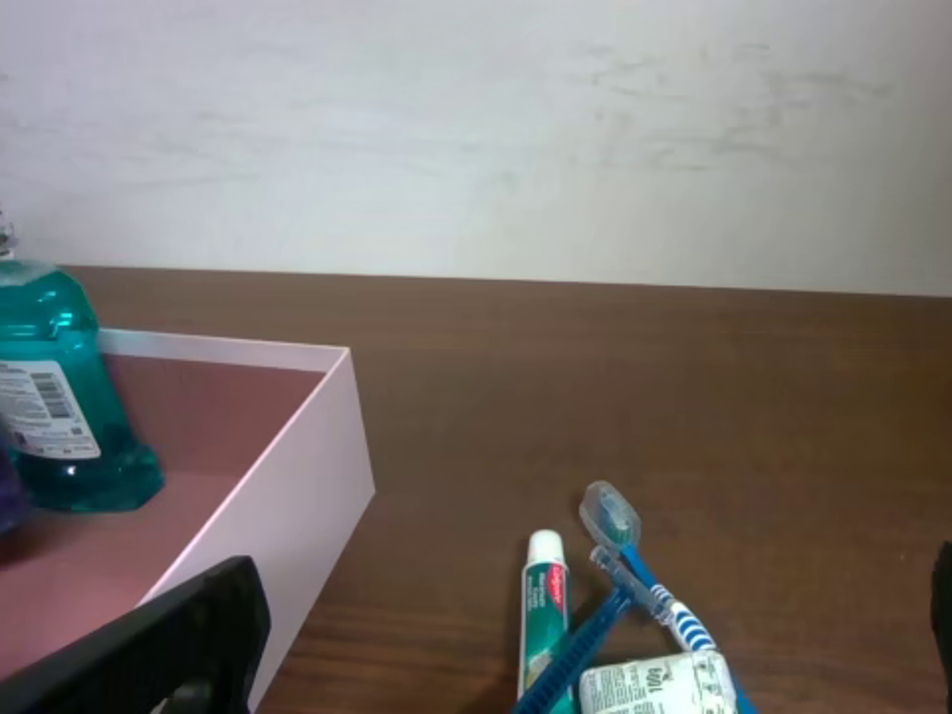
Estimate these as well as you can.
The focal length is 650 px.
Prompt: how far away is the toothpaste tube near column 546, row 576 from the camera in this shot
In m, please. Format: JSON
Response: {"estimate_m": 0.280}

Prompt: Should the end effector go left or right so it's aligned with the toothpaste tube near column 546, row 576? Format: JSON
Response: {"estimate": "left"}

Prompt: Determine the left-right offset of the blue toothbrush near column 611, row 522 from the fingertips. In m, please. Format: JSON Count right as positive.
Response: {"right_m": 0.018}

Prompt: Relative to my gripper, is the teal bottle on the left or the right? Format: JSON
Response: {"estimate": "left"}

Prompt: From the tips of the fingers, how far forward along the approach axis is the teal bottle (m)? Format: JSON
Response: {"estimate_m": 0.184}

